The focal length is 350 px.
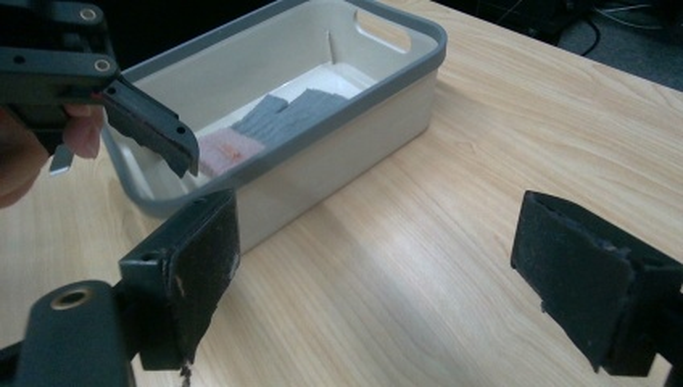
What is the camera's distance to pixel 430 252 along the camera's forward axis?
25.9 centimetres

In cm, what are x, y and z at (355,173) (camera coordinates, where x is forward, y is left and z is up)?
(30.6, -1.2, 1.7)

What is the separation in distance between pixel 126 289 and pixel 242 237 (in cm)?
20.6

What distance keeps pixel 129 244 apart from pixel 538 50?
46.8cm

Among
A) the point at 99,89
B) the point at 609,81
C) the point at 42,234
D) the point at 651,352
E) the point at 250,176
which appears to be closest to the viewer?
the point at 651,352

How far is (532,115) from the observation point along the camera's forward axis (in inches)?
13.13

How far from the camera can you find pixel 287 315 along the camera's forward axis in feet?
0.803

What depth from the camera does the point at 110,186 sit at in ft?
1.162

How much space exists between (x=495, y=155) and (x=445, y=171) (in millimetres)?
48

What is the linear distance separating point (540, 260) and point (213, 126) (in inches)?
14.39

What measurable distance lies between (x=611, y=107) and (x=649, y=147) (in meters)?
0.055

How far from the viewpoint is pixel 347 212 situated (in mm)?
293

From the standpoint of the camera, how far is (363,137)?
0.918 feet

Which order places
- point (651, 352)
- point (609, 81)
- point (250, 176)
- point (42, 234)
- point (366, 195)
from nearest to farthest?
point (651, 352) → point (250, 176) → point (366, 195) → point (42, 234) → point (609, 81)

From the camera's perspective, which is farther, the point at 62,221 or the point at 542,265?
the point at 62,221

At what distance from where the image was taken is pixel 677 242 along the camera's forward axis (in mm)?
238

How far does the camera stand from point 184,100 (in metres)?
0.357

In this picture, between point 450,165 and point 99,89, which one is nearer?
point 99,89

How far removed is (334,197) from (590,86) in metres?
0.282

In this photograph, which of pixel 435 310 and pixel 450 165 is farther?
pixel 450 165

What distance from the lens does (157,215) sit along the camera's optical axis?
8.41 inches

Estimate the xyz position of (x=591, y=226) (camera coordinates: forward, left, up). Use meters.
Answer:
(0.072, -0.052, -0.007)

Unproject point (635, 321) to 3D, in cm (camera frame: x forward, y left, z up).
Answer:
(6.2, -5.2, -2.3)
